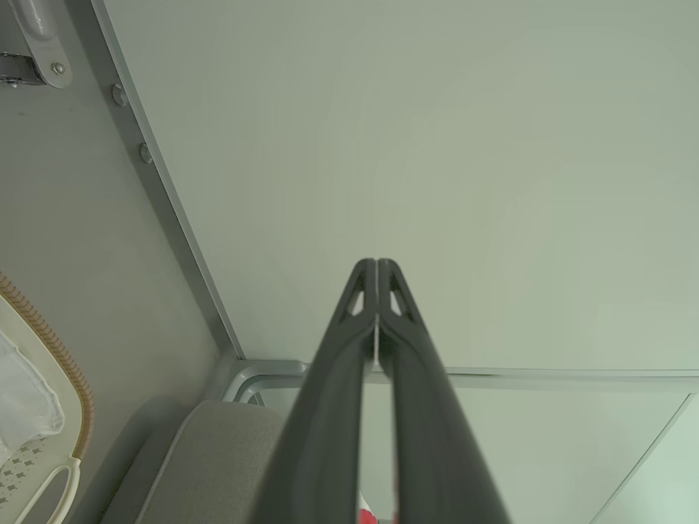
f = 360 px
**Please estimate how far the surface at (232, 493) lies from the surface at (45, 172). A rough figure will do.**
55 cm

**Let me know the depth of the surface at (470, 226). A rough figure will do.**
61 cm

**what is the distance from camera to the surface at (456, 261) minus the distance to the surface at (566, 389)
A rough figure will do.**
-13 cm

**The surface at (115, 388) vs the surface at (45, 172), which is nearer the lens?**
The surface at (45, 172)

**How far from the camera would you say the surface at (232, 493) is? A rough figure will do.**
56 cm

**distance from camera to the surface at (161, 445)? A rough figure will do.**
68 cm

